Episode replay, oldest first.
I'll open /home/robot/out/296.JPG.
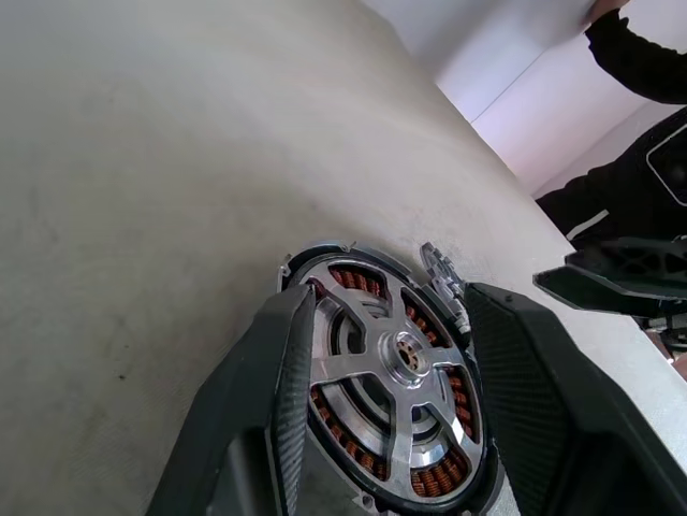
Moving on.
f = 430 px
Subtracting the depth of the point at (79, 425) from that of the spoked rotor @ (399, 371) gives 49 millimeters.
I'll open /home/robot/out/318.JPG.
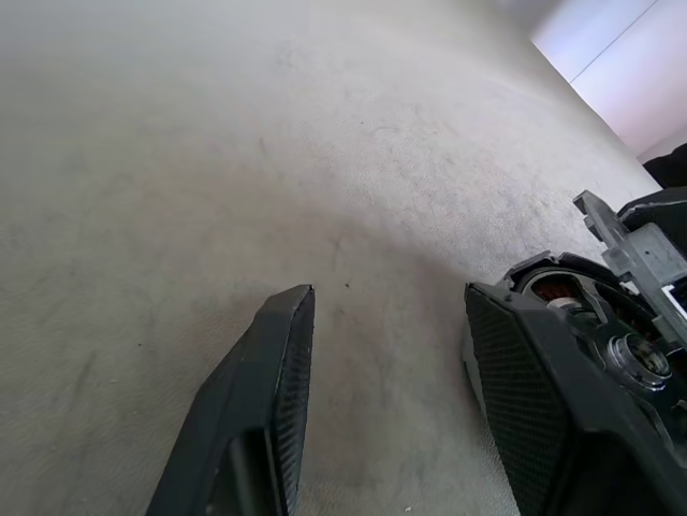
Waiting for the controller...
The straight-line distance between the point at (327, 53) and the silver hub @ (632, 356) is 194 millimeters.
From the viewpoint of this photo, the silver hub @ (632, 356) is 120 millimeters away.
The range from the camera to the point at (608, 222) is 124 millimeters.
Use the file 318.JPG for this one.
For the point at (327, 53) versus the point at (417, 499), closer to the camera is the point at (417, 499).
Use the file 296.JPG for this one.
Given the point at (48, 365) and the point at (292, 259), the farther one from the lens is the point at (292, 259).
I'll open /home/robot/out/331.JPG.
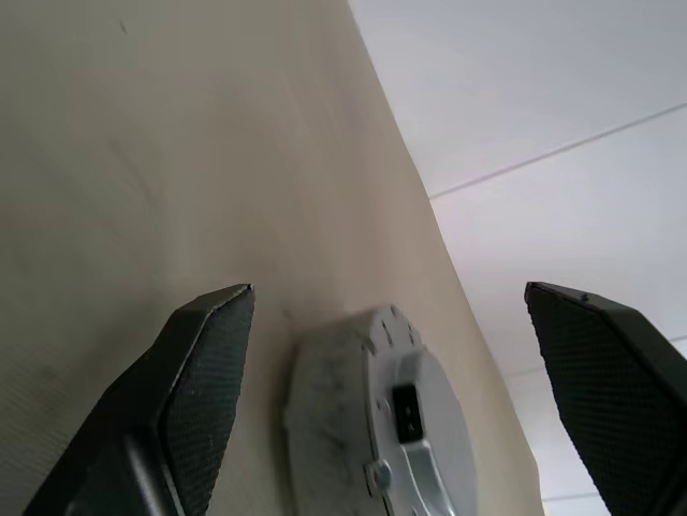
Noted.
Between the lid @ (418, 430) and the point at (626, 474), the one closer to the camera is the point at (626, 474).
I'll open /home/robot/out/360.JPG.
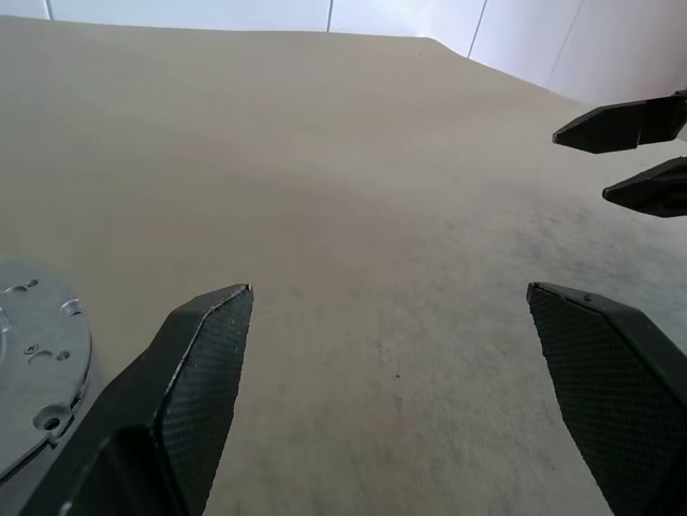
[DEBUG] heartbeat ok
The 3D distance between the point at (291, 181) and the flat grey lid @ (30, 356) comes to 177 millimeters.
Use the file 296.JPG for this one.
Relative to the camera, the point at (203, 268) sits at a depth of 147 millimeters.
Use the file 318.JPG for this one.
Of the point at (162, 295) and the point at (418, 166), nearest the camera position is the point at (162, 295).
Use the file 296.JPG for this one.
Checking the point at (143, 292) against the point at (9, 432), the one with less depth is the point at (9, 432).
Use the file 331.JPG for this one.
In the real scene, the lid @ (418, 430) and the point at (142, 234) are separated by 99 millimeters, point to point.
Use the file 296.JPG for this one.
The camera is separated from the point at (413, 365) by 150 millimeters.
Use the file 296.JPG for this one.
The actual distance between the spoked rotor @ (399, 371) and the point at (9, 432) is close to 104 millimeters.
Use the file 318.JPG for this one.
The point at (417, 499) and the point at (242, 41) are 186 millimeters apart.
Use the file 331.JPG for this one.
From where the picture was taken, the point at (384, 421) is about 128 millimeters away.
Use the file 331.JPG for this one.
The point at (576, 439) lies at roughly 81 millimeters from the camera.
